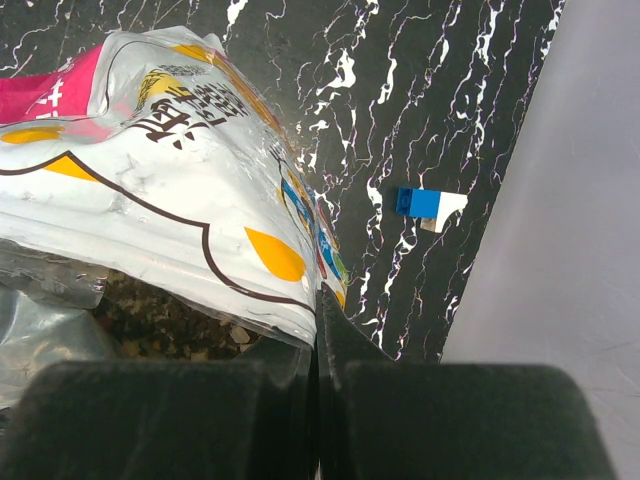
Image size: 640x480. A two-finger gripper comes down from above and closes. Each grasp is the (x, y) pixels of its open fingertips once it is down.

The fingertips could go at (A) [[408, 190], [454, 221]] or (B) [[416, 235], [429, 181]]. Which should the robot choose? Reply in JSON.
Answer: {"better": "B", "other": "finger_hits_object"}

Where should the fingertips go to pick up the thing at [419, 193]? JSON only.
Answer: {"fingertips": [[421, 236], [430, 181]]}

